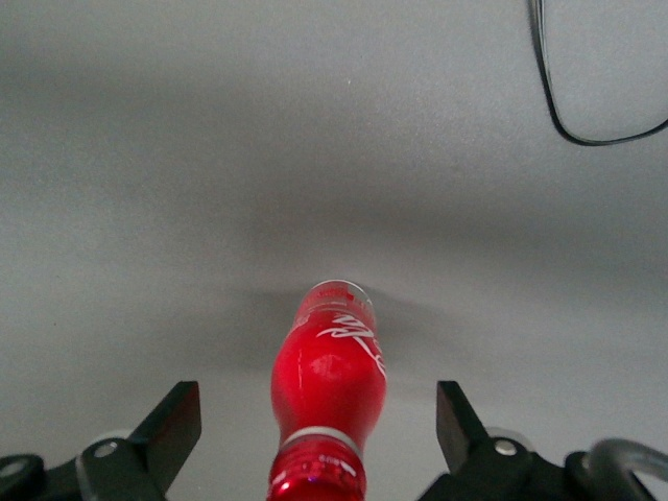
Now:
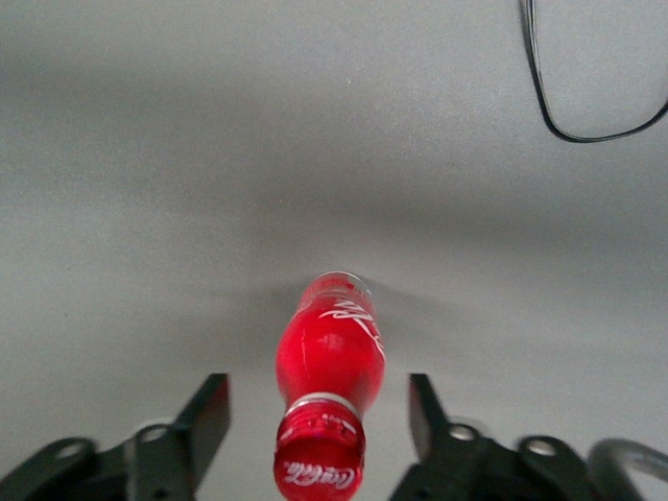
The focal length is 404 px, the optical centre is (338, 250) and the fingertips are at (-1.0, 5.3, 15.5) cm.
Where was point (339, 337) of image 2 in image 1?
[338, 359]
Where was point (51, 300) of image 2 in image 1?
[40, 308]
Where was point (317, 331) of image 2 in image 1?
[314, 352]
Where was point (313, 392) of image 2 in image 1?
[310, 426]
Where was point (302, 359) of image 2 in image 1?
[298, 384]
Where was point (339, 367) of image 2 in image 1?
[337, 395]
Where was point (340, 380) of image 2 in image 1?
[339, 410]
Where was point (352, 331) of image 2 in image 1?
[351, 352]
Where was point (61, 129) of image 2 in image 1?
[48, 132]
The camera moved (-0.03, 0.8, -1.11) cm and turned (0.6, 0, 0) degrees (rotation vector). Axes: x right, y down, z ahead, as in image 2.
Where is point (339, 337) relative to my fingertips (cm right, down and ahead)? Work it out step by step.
In image 1: (338, 359)
Lens distortion: small
Corrected for the turn = (338, 359) rotated by (-0.6, 0, 0) degrees = (338, 364)
Shift in y = 364 - 337 = 27 px
Pixels from centre = 364 - 250 = 114 px
Depth = (focal length * move down - pixels from centre * move ahead) / shift = (404 * 0.8 - 114 * (-1.11)) / 27 = (323.2 - (-126.54)) / 27 = 449.74 / 27 = 16.7 cm
Right of the camera = (x - centre x) * depth / focal length = (339 - 338) * 16.7 / 404 = 0.0 cm
Down from the camera = (y - centre y) * depth / focal length = (337 - 250) * 16.7 / 404 = 3.6 cm
Offset = (right, down, depth) - fingertips = (0.0, 3.6, 16.7) - (-1.0, 5.3, 15.5) = (1.0, -1.7, 1.2) cm
Between the fingers? maybe
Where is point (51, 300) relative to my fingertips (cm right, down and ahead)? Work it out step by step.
In image 1: (40, 308)
Lens distortion: small, but the parallax is too slight for a reliable depth
Estimated depth: about 29.8 cm
Right of the camera: about -21.5 cm
Down from the camera: about 3.7 cm
Offset = (right, down, depth) - fingertips = (-21.5, 3.7, 29.8) - (-1.0, 5.3, 15.5) = (-20.5, -1.6, 14.3) cm
Between the fingers? no
